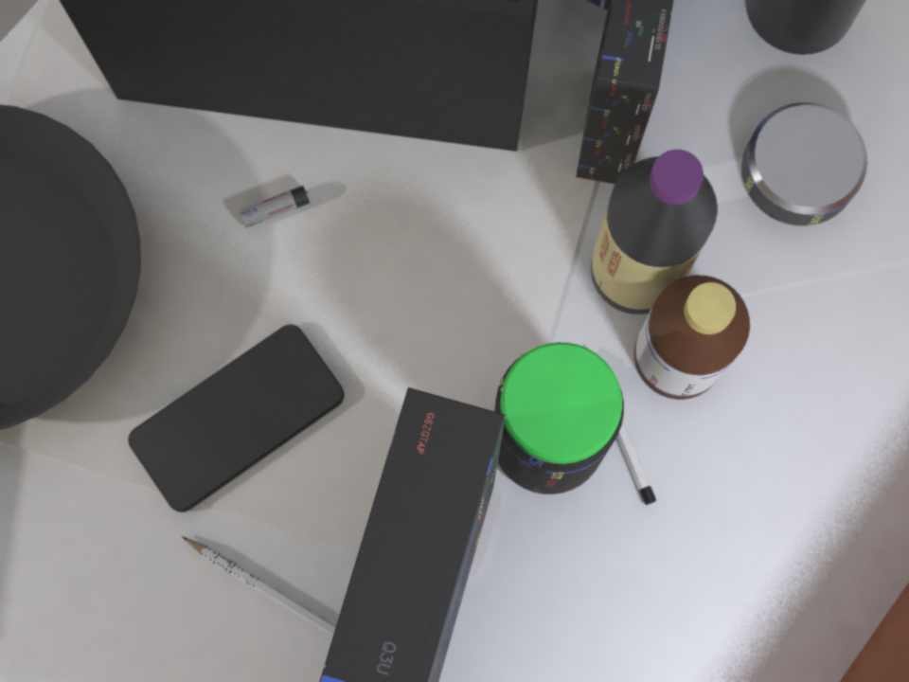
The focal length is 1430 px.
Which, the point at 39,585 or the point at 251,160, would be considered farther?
the point at 251,160

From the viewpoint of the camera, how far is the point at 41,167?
3.447 feet

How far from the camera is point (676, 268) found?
3.020 feet

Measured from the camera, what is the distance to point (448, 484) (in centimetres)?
71.8

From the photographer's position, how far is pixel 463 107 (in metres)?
0.99

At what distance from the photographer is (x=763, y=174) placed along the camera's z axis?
1.02 m

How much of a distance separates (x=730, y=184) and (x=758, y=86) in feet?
0.26

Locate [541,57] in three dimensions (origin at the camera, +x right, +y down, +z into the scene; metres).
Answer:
(0.065, -0.212, 1.073)

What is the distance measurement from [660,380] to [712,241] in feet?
0.41

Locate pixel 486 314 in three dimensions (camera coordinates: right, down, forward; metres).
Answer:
(0.023, -0.019, 1.027)

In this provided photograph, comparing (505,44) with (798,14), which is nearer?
(505,44)

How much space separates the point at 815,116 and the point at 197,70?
439 millimetres

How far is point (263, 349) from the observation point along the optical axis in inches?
39.91

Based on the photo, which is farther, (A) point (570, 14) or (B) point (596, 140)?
(A) point (570, 14)

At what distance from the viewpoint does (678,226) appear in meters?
0.87

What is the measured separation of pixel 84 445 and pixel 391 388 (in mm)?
219

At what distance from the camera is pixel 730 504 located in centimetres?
99.7

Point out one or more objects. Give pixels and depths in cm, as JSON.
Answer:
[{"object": "bottle", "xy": [691, 336], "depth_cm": 90.4}, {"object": "can", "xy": [804, 164], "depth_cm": 101.7}]
